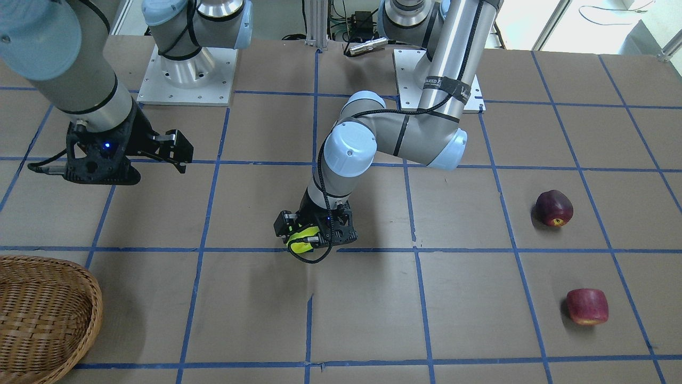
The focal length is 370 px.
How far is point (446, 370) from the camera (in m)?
0.74
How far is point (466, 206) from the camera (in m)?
0.93
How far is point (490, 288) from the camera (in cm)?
82.8
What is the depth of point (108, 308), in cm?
76.8
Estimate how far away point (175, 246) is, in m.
0.84
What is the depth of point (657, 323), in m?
0.81
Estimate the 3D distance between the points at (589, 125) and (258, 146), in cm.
95.9
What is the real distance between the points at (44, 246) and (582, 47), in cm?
301.3
